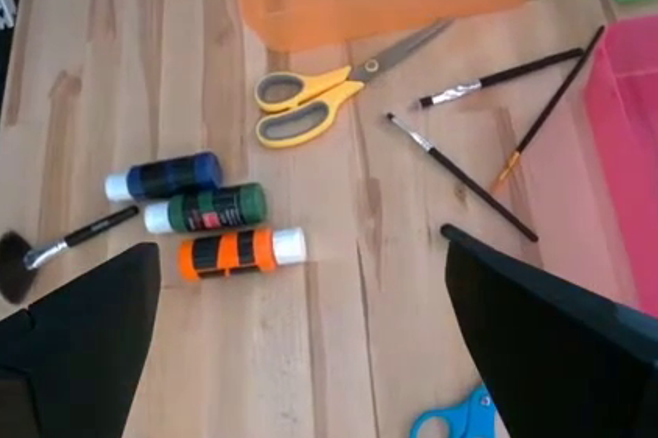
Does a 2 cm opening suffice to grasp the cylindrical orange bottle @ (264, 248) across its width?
no
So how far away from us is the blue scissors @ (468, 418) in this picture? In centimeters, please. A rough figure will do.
Roughly 34 cm from the viewpoint.
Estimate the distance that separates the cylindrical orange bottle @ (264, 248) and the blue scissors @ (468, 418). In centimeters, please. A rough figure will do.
About 18 cm apart.
